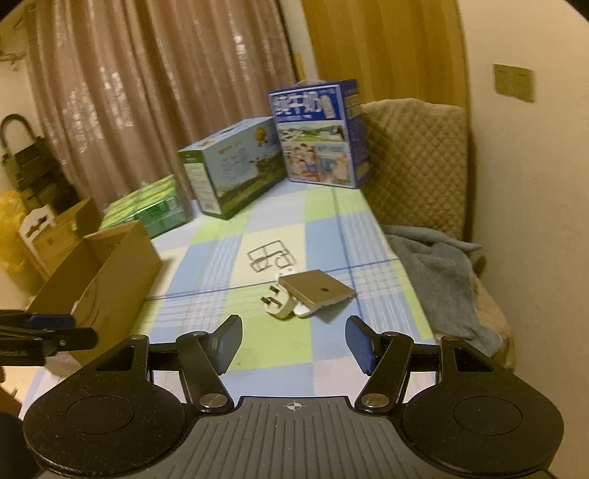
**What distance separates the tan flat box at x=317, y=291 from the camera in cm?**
40.7 centimetres

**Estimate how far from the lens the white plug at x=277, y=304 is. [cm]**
40.9 centimetres

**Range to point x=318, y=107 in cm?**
60.1 centimetres

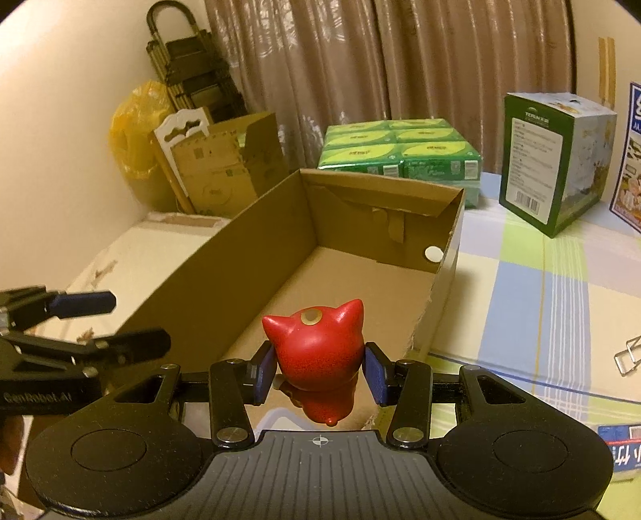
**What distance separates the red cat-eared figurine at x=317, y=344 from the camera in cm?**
12.1 centimetres

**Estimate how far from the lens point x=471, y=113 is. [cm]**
109.3 centimetres

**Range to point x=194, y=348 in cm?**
29.4 centimetres

